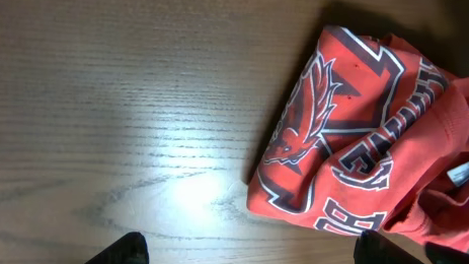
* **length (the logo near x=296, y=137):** 0.081 m
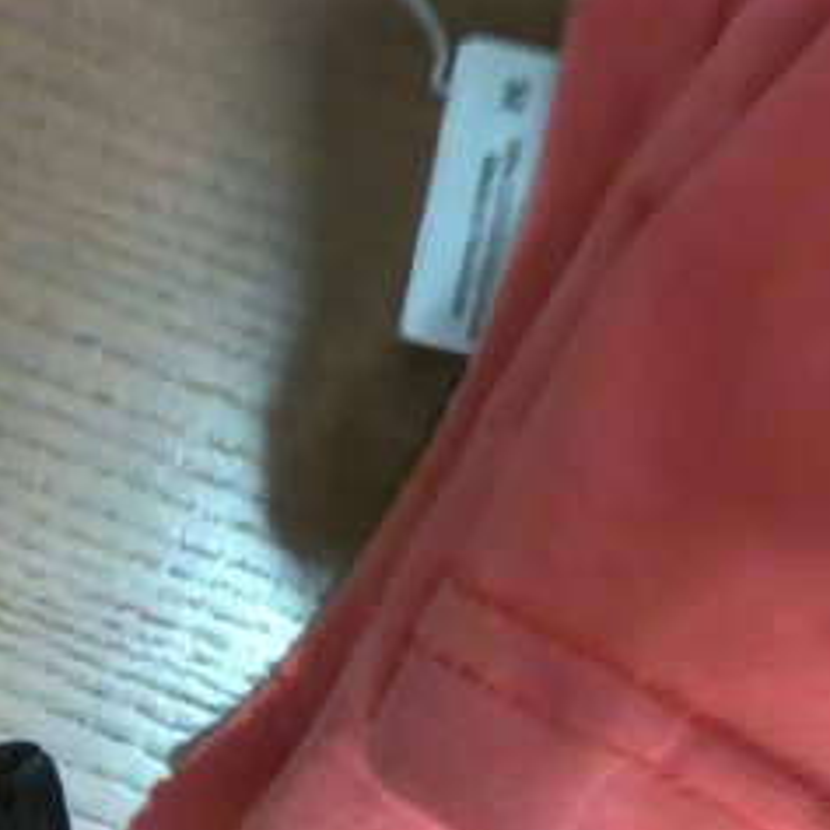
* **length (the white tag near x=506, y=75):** 0.032 m
